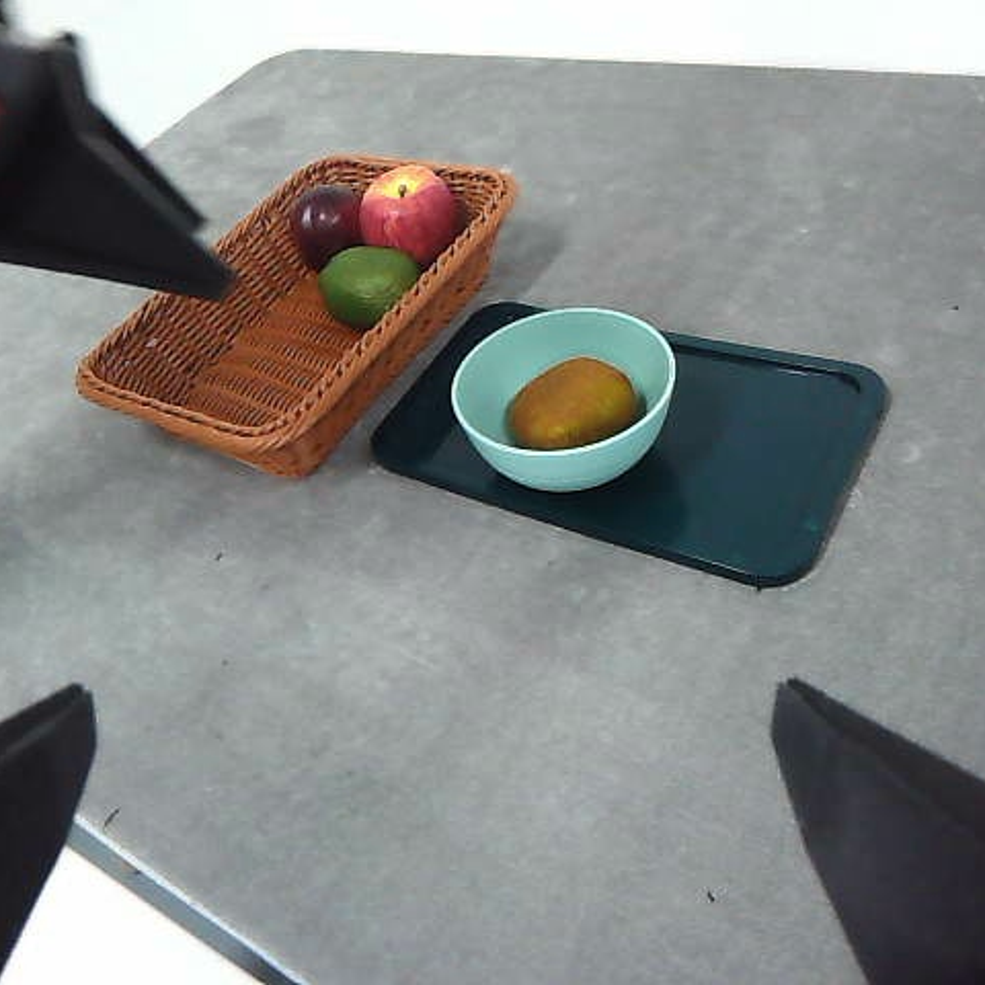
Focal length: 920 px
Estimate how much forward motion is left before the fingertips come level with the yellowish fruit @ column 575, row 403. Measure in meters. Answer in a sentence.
Measured along the approach axis, the fingertips are short of the yellowish fruit @ column 575, row 403 by 0.377 meters.
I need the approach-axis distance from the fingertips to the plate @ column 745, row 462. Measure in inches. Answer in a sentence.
In the gripper's forward direction, the gap from the tips to the plate @ column 745, row 462 measures 14.4 inches.
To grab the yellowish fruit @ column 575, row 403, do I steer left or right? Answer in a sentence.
The side of the gripper that the yellowish fruit @ column 575, row 403 is on is the right.
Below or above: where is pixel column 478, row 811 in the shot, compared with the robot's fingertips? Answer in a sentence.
In the shot, pixel column 478, row 811 is below the robot's fingertips.
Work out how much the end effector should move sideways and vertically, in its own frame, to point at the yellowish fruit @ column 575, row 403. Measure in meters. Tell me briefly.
Shift 0.077 meters right and 0.065 meters down.
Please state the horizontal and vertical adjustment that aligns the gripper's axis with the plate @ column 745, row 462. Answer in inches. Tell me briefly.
The gripper should go 6.6 inches right and 3.7 inches down.
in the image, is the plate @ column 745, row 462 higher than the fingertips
Yes.
